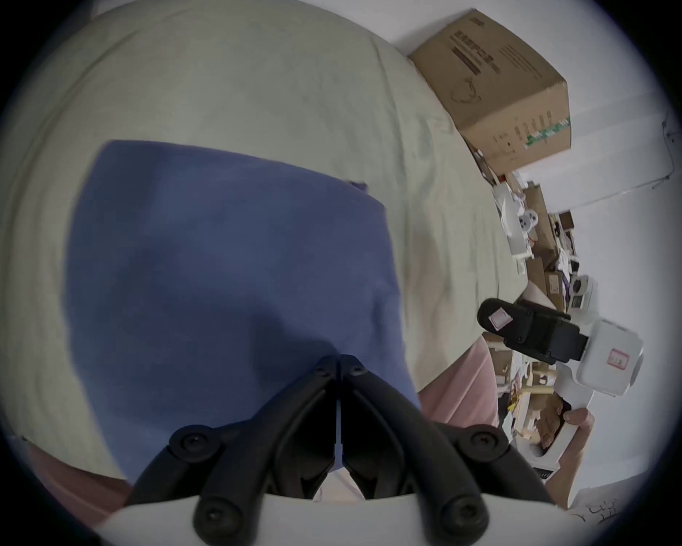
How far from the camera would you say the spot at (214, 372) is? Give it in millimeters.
About 95 mm

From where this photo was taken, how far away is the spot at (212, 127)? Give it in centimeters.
About 11.5 cm

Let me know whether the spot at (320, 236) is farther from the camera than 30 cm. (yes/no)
No

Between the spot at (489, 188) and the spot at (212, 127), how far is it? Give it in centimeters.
About 78.5 cm

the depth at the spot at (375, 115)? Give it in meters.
About 0.235 m

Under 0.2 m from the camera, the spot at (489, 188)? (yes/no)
No

